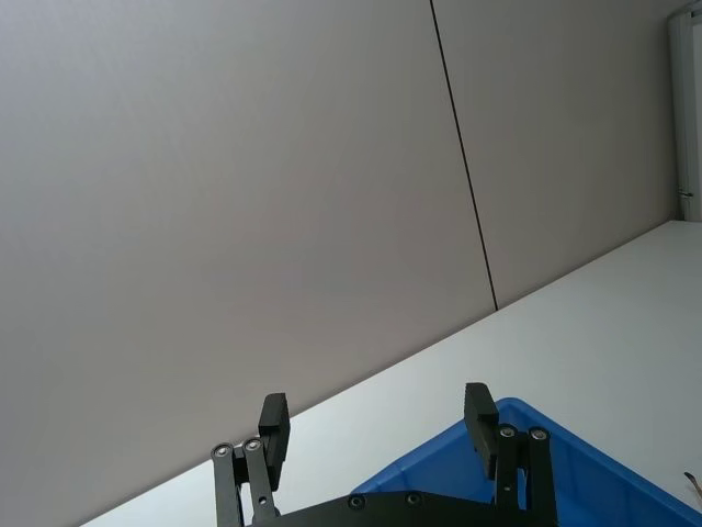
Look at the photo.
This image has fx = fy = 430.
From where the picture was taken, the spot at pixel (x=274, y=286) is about 53.3 cm away.
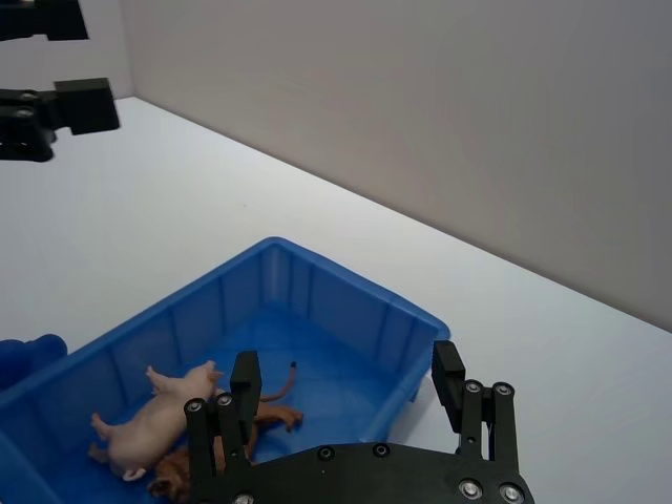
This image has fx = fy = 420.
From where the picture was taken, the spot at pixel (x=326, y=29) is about 52.9 cm away.
